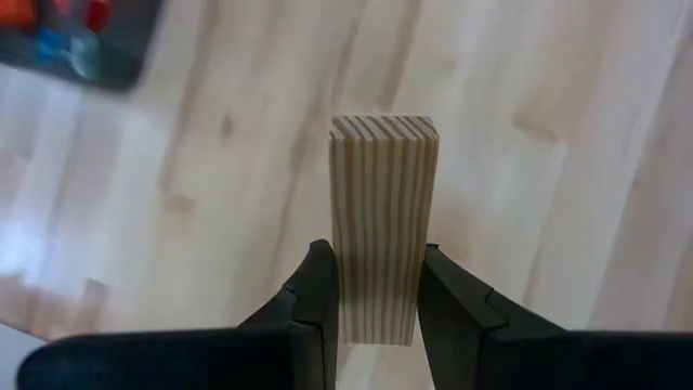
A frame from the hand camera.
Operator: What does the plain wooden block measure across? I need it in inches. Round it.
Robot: 1 inch
